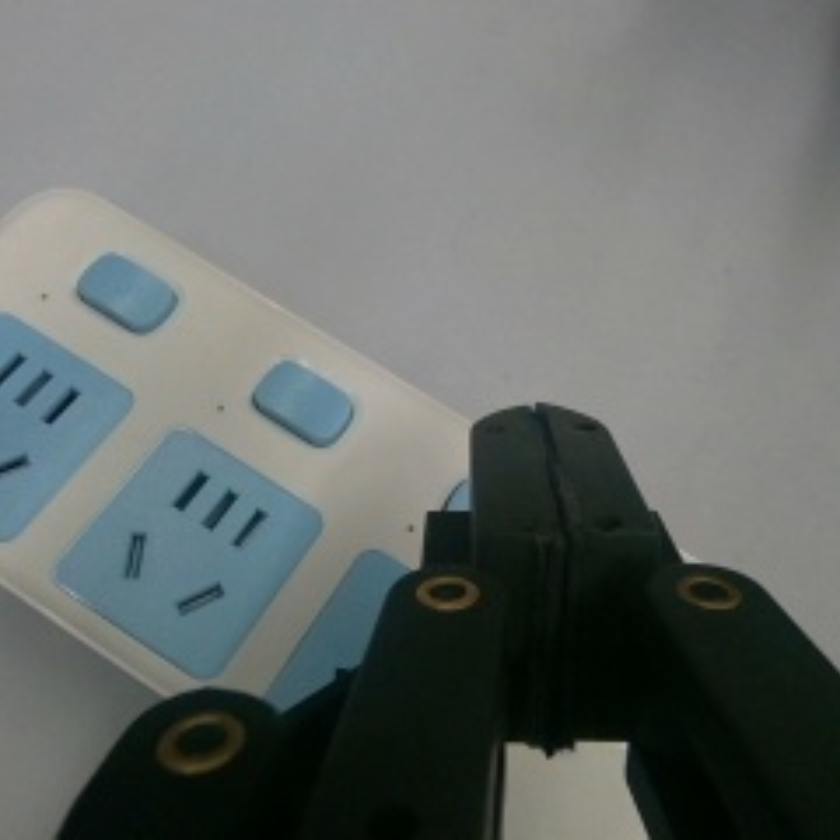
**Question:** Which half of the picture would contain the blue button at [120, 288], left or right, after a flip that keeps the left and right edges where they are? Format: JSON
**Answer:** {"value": "left"}

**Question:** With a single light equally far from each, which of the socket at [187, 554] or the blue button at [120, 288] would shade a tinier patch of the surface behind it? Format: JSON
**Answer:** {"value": "the blue button"}

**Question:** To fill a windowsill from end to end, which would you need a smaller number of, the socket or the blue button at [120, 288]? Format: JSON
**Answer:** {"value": "the socket"}

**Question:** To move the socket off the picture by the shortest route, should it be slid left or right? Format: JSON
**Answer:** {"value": "left"}

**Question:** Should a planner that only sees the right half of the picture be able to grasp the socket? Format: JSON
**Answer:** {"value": "no"}

